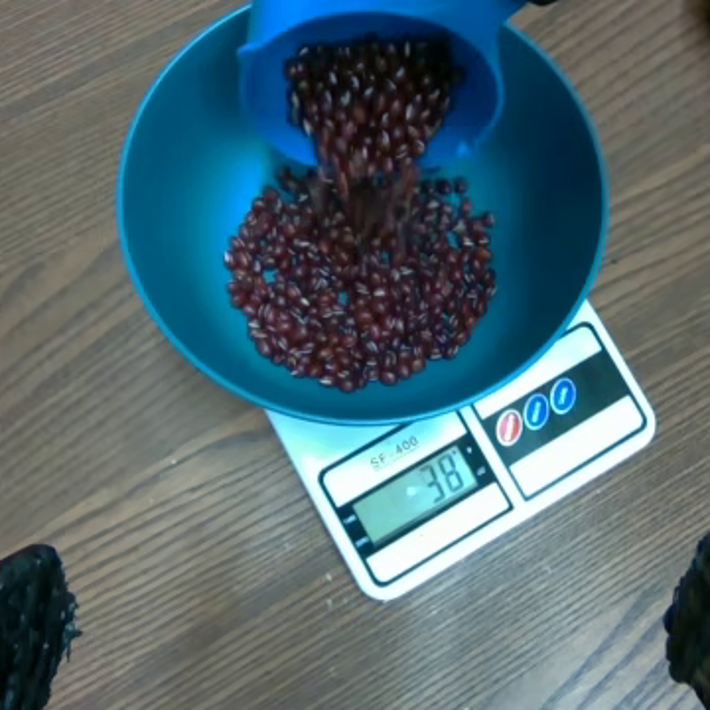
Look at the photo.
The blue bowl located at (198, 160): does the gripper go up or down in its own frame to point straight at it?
up
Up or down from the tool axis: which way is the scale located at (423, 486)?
down
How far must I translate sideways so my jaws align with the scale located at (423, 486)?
right: 0.7 inches
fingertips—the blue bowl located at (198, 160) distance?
approx. 8.3 inches
